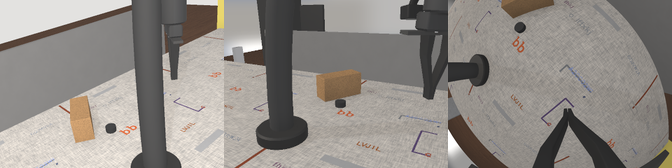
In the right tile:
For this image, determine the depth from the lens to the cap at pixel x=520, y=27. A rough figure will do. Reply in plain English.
Its depth is about 170 mm.
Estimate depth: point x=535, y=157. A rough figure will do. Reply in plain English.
That's 228 mm.
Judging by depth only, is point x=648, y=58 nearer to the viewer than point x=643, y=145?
Yes
